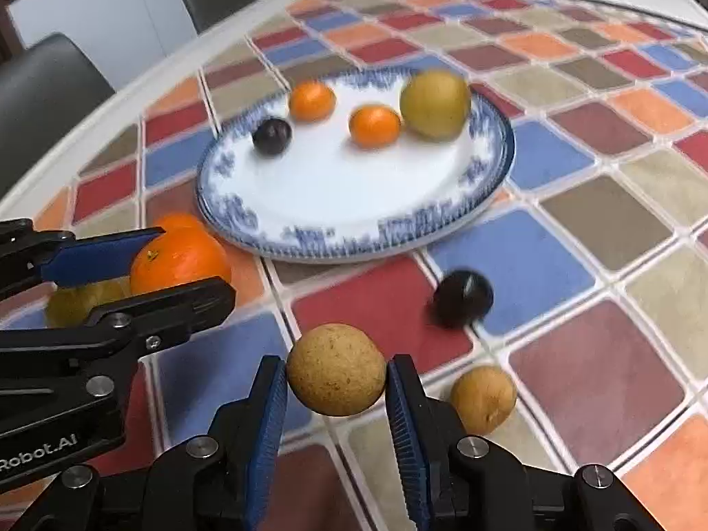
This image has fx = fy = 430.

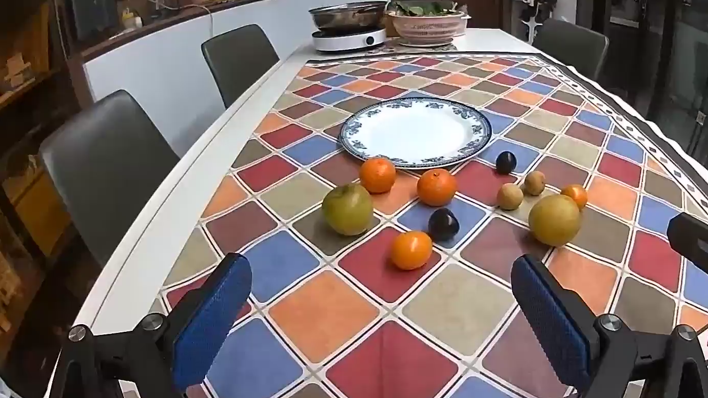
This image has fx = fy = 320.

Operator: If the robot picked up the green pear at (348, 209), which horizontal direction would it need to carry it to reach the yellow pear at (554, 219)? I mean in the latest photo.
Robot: Right.
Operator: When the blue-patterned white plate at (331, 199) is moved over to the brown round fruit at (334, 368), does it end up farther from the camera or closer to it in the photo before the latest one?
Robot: Closer.
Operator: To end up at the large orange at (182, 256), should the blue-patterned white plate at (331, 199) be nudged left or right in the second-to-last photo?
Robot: Left.
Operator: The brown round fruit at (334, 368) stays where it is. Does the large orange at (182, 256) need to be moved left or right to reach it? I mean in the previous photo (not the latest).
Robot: Right.
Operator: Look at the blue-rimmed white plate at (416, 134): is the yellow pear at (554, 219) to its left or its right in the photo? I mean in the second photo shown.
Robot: Right.
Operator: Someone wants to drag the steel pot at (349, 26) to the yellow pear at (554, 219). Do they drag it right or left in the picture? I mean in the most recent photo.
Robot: Right.
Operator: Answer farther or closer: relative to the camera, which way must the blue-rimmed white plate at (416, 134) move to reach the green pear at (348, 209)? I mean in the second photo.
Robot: Closer.
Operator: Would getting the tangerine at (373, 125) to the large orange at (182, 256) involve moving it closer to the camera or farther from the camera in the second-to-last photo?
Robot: Closer.
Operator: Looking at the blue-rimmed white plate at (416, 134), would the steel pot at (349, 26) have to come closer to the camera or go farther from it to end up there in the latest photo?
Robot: Closer.
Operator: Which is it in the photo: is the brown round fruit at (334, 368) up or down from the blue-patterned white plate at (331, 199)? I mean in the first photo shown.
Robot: Down.
